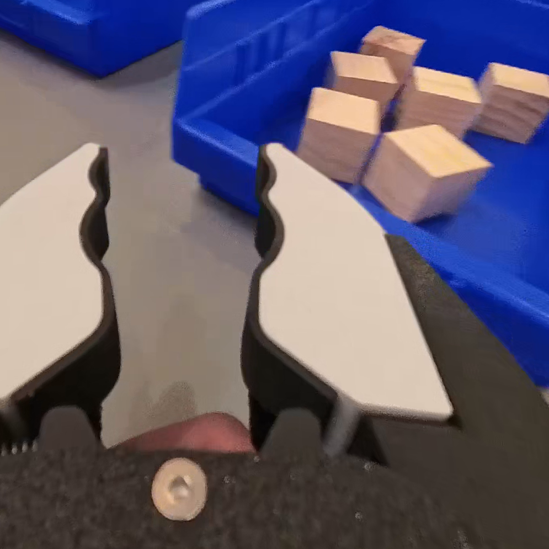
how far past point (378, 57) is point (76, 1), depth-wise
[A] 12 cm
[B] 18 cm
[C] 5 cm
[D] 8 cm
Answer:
[C] 5 cm
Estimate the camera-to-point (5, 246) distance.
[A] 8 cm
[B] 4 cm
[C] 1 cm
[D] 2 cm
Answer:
[A] 8 cm
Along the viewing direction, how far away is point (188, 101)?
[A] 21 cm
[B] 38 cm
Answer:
[A] 21 cm
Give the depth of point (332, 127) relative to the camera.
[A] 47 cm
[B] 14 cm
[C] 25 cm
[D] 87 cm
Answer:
[C] 25 cm
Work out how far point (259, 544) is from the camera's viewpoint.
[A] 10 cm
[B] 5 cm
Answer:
[B] 5 cm
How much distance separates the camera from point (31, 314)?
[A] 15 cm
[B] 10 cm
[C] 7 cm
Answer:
[C] 7 cm
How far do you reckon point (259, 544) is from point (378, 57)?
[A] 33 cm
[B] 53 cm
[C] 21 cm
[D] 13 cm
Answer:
[A] 33 cm
